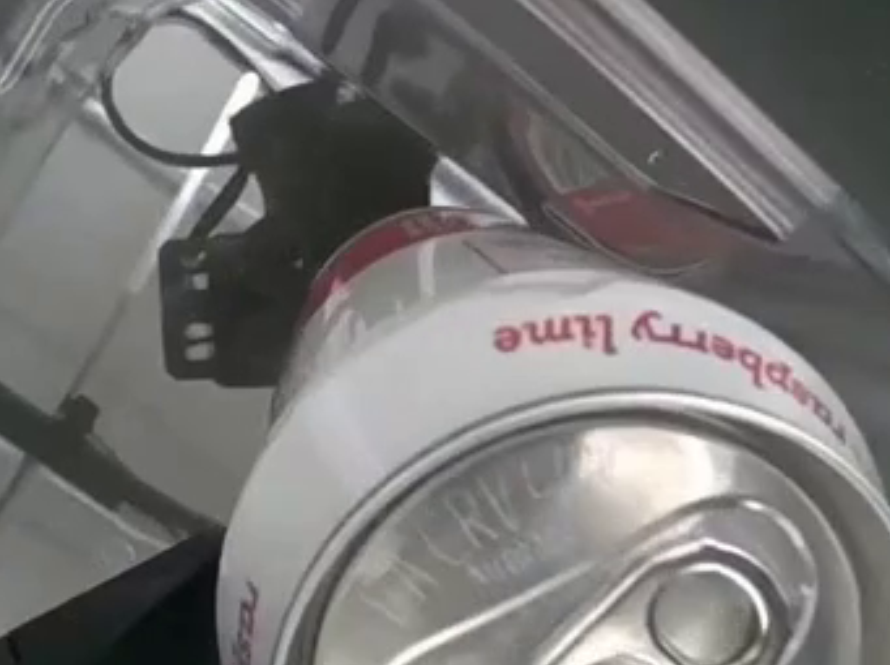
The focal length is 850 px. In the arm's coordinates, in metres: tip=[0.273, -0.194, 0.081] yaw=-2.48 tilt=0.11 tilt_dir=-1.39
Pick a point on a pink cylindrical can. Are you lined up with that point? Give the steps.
Pink cylindrical can: at (559, 585)
Where the gripper would land: (512, 554)
Gap right in the picture ≈ 0.001 m
Gap up in the picture ≈ 0.007 m, after correcting for the viewing angle (in raw pixels, the point is below the landing spot)
Picture right, in the arm's axes = (cos(yaw), sin(yaw)) = (cos(-2.48), sin(-2.48)) = (-0.789, -0.614)
Picture up, in the arm's axes = (-sin(yaw), cos(yaw)) = (0.614, -0.789)
Move = gap right × picture right + gap up × picture up = 0.001 × (-0.789, -0.614) + 0.007 × (0.614, -0.789) = (0.004, -0.006) m
Goal = tip + move = (0.273, -0.194) + (0.004, -0.006) = (0.277, -0.200) m
Length of the move = √(0.004² + (-0.006)²) = 0.007 m
Lined up (within 0.02 m)? 0.007 < 0.02, so yes
